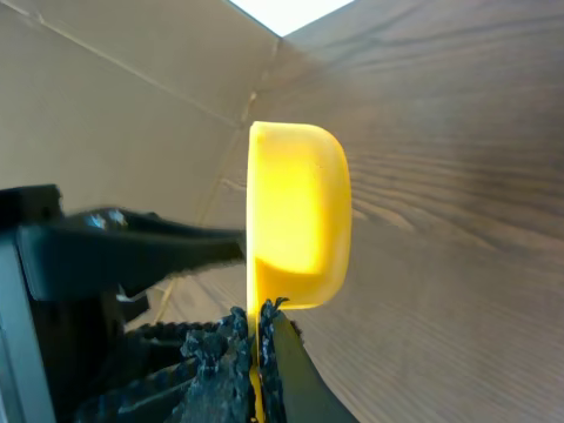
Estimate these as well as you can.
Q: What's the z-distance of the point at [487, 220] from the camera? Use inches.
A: 12.5
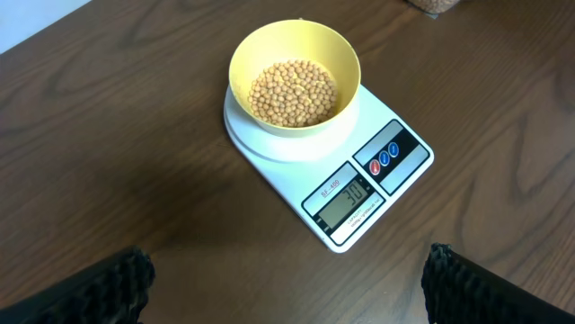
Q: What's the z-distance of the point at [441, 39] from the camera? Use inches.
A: 15.1
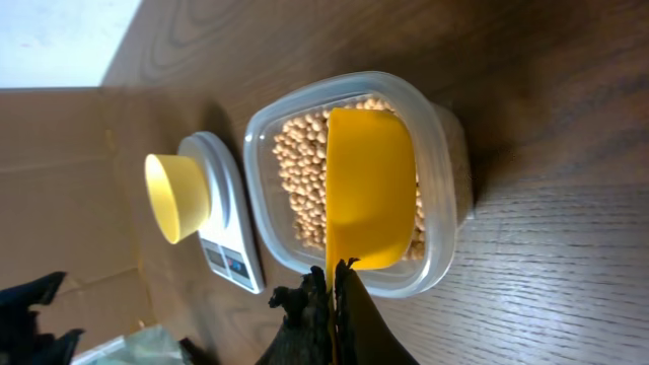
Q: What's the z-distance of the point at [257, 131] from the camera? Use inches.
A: 9.5
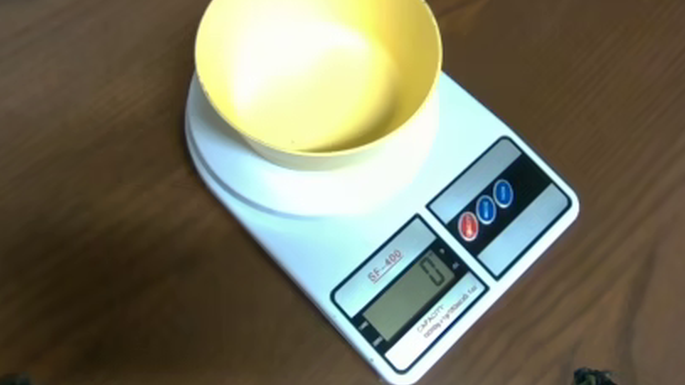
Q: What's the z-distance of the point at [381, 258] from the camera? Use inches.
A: 11.4
